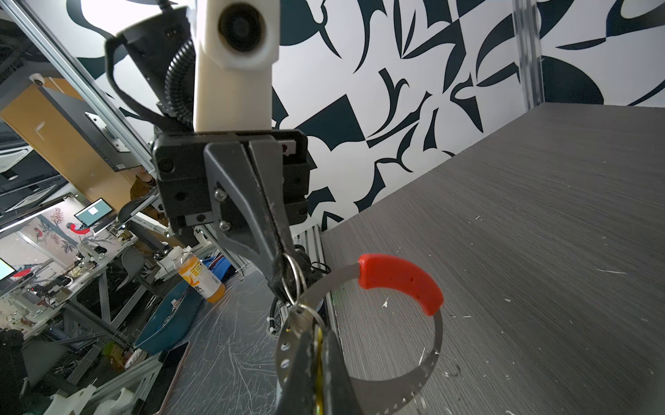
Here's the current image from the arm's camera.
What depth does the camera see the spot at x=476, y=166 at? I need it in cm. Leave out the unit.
58.3
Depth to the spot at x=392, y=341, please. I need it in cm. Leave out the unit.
36.8
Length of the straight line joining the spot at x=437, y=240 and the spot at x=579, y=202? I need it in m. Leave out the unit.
0.218
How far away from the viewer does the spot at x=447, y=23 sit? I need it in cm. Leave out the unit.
60.2
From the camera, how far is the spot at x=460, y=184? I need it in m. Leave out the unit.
0.567
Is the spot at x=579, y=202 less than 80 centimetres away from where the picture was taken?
yes
